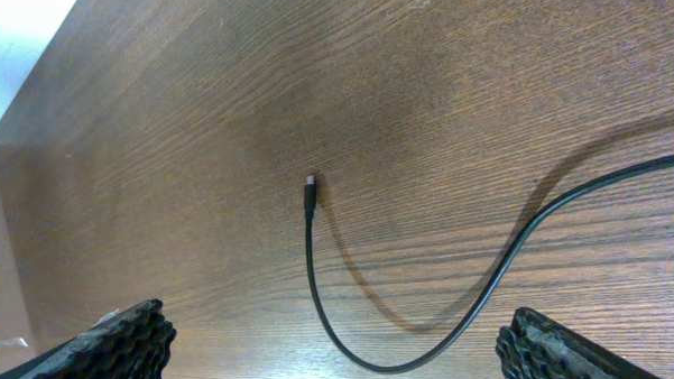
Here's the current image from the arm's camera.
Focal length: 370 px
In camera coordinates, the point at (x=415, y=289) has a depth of 23 centimeters.
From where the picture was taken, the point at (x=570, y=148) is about 18 centimeters away.
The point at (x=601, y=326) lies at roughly 18 centimeters from the camera.
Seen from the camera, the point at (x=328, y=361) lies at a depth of 28 centimeters.
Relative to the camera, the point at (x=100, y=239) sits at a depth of 50 centimeters.
